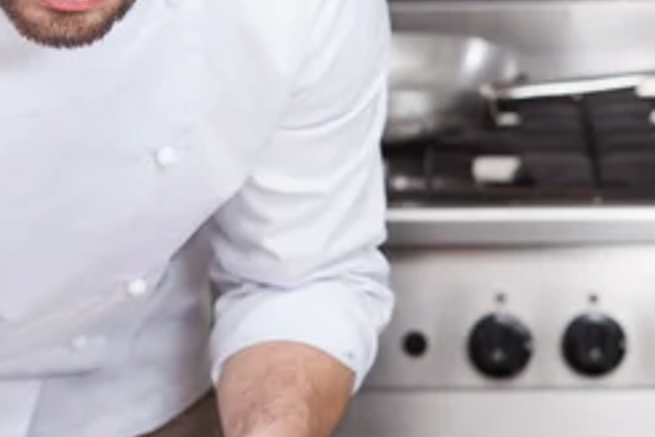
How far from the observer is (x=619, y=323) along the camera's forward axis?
2.13 metres

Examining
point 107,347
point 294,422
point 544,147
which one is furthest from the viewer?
point 544,147

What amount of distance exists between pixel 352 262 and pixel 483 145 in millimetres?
632

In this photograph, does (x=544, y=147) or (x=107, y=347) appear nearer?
(x=107, y=347)

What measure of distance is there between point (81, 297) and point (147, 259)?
59mm

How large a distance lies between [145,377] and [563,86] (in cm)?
81

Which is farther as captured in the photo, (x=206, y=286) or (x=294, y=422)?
(x=206, y=286)

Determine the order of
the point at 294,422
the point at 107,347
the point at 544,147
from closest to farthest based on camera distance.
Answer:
the point at 294,422 < the point at 107,347 < the point at 544,147

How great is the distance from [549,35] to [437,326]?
63 centimetres

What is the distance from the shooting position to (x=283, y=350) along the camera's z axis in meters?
1.65

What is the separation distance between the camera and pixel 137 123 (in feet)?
5.39

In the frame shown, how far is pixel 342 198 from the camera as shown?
1724mm

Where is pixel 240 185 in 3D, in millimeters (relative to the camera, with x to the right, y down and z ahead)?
(-66, -25, 1704)

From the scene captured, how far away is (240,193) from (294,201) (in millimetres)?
44

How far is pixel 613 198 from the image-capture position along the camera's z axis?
2138 millimetres

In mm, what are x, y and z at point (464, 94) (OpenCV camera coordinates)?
(153, -138, 2496)

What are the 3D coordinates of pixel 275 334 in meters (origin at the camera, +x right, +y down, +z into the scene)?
(-0.04, 0.09, 1.67)

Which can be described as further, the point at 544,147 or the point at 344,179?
the point at 544,147

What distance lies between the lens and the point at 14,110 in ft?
5.25

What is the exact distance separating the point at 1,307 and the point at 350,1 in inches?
13.9

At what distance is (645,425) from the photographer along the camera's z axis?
84.3 inches

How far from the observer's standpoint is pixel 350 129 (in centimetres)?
173

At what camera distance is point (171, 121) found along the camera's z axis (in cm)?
165
